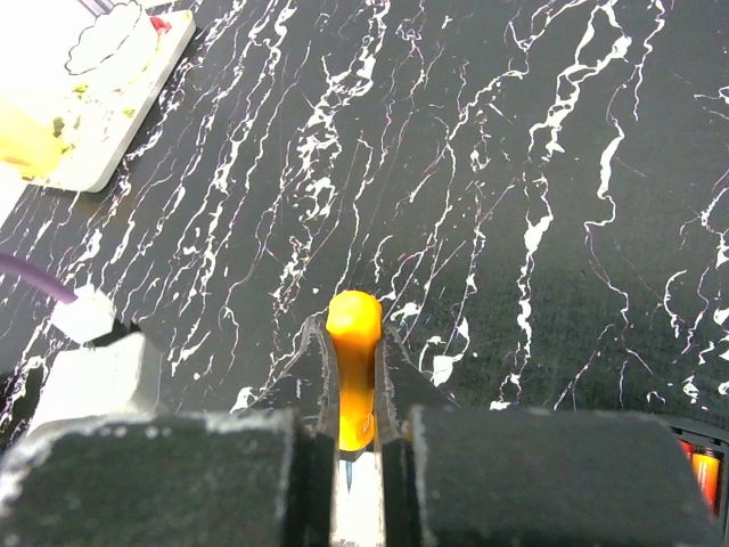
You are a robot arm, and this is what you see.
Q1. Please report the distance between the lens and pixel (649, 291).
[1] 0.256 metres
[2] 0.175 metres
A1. 1

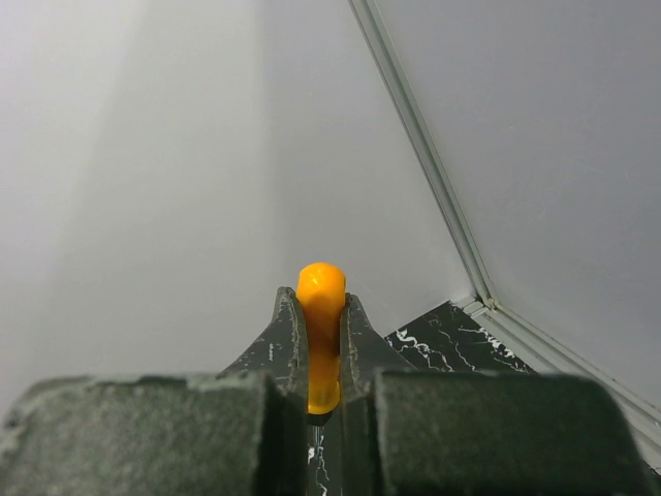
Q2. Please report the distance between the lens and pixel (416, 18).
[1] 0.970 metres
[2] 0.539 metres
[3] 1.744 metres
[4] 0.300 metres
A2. 2

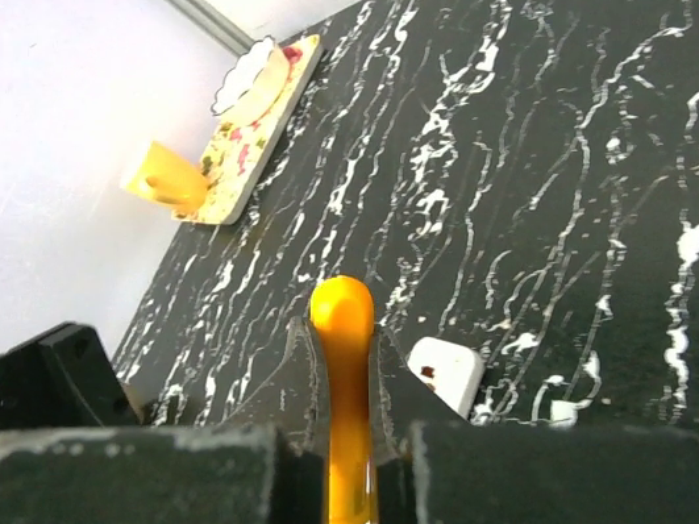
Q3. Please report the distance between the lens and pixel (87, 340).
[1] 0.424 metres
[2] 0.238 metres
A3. 2

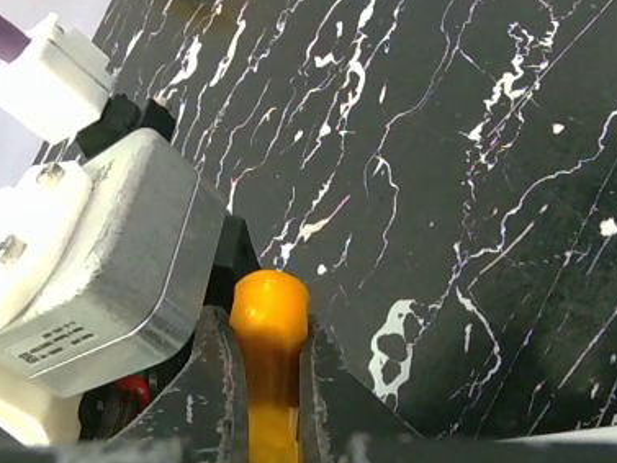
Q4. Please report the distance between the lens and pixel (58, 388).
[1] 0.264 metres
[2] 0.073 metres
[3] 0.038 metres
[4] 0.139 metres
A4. 4

